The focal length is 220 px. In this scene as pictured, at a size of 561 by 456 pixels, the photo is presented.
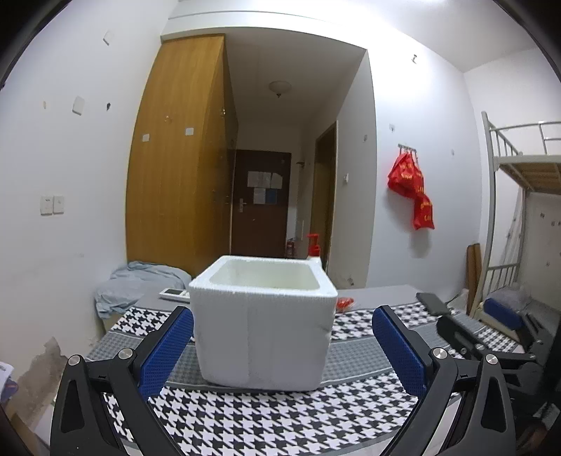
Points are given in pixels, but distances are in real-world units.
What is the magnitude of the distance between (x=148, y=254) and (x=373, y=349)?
1569 mm

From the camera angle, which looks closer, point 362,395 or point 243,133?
point 362,395

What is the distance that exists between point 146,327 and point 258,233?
3.674m

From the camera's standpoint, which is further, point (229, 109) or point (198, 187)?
point (229, 109)

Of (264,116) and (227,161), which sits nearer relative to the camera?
(227,161)

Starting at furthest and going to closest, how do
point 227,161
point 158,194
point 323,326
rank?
point 227,161, point 158,194, point 323,326

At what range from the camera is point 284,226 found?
4072 mm

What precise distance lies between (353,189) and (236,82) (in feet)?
6.473

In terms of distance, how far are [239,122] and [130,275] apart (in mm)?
3438

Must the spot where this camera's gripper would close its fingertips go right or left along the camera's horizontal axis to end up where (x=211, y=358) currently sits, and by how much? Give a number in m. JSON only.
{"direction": "left", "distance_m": 0.094}

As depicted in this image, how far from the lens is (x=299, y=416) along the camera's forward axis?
0.708ft

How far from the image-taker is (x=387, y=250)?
152.0cm

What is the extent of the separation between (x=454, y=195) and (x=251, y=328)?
2212 millimetres

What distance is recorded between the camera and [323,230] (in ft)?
9.808

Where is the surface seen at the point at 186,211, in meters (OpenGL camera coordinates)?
(-0.662, 0.226, -1.381)

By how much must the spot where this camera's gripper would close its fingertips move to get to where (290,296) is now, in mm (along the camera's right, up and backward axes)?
(10, -24, -104)

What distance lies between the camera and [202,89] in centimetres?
122.9

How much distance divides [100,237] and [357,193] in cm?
196.6

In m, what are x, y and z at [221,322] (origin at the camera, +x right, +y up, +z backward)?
(-0.072, -0.093, -0.240)

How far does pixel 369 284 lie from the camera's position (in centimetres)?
154.7

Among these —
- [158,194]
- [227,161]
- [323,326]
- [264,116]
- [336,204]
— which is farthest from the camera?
[264,116]

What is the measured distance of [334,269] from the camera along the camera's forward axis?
7.158 ft

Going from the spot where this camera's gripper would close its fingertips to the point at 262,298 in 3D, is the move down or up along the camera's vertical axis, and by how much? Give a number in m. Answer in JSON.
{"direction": "down", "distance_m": 0.026}

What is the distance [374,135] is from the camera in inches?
54.90

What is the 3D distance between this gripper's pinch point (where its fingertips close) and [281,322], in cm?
12.3

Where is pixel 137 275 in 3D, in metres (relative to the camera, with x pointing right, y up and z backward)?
(-0.980, -0.213, -1.214)

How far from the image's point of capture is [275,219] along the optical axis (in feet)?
13.209
